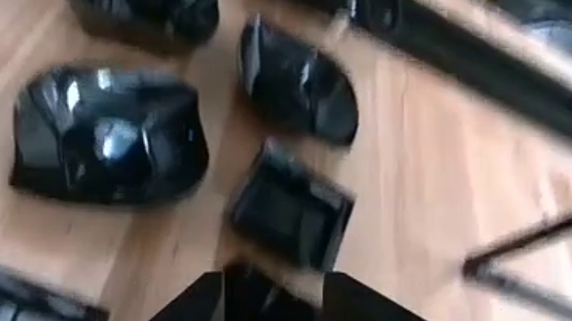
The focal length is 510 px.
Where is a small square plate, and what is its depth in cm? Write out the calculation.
Pixel: (290, 204)
Edge pixels: (247, 182), (342, 235)
Span in the image = sqrt((342 - 247)**2 + (235 - 182)**2) = 109 px
Real span ~ 5.8 cm
Distance = focal length * real span / span in the image = 510 * 5.8 / 109 = 27.1 cm
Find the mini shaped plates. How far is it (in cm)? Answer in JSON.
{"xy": [106, 134], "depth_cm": 22.7}
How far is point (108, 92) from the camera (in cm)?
23.7
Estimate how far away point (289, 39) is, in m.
0.327
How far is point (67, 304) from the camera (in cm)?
19.1
